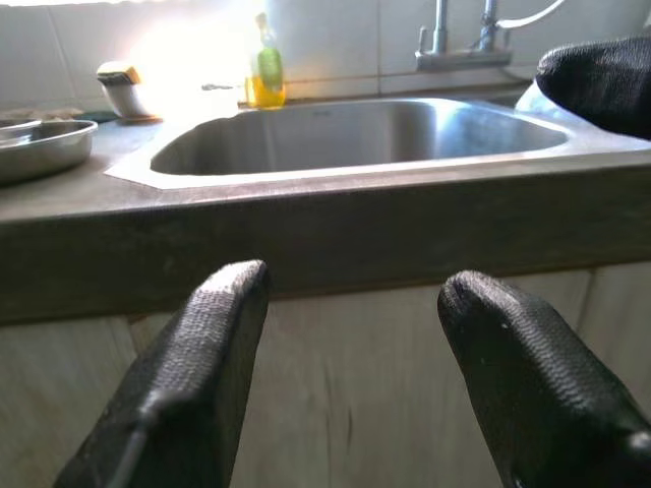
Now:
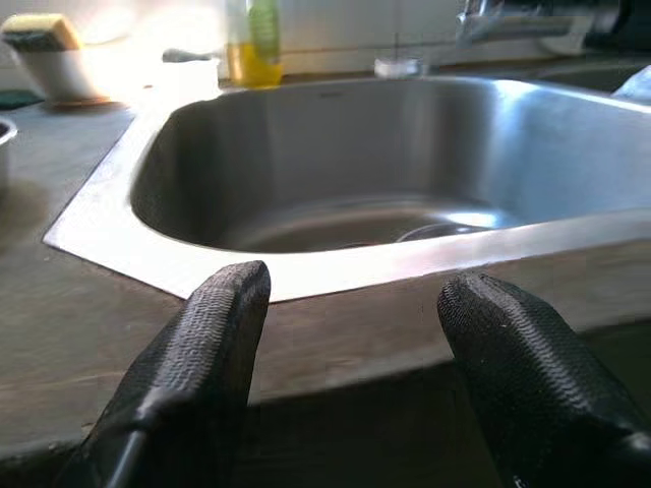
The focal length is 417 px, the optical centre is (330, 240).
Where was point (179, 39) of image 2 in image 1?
[212, 75]
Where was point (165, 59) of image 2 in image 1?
[203, 89]
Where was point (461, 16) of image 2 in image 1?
[416, 53]
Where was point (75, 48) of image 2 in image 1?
[141, 82]
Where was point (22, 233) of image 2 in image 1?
[93, 171]
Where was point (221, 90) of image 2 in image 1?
[239, 110]
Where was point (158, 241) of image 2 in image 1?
[152, 172]
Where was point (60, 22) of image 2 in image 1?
[131, 67]
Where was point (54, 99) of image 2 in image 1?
[126, 116]
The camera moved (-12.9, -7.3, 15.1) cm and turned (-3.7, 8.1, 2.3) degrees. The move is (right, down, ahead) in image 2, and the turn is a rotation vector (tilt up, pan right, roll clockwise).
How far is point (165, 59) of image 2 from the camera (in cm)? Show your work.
Match in image 1: (203, 89)
Lens distortion: small
Without the rotation = (203, 89) rotated by (3.7, -8.1, -2.3) degrees = (124, 55)
Shift in x = 124 - 165 = -41 px
Pixels from centre = 124 - 330 = -206 px
Depth = (focal length * move right - pixels from centre * move ahead) / shift = (417 * (-12.9) - (-206) * 15.1) / (-41) = (-5379.3 - (-3110.6)) / (-41) = -2268.7 / (-41) = 55.3 cm
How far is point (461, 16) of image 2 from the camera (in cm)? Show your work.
Match in image 1: (416, 53)
Lens distortion: small
Without the rotation = (416, 53) rotated by (3.7, -8.1, -2.3) degrees = (349, 21)
Shift in x = 349 - 461 = -112 px
Pixels from centre = 349 - 330 = 19 px
Depth = (focal length * move right - pixels from centre * move ahead) / shift = (417 * (-12.9) - 19 * 15.1) / (-112) = (-5379.3 - 286.9) / (-112) = -5666.2 / (-112) = 50.6 cm
